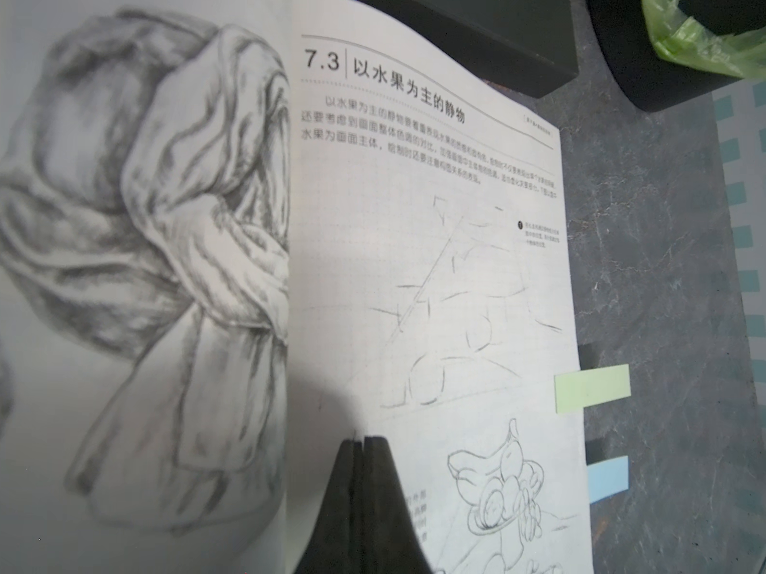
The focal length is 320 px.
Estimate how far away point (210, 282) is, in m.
0.07
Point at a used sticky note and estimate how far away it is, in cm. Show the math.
Pixel: (609, 480)
Endpoints: (604, 460), (612, 494)
Span in pixels = sqrt((612 - 604)**2 + (494 - 460)**2) = 35 px
Physical span ~ 2.3 cm
Distance = focal length * physical span / span in pixels = 320 * 2.3 / 35 = 21.0 cm
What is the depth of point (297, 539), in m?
0.09
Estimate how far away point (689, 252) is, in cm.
33.7
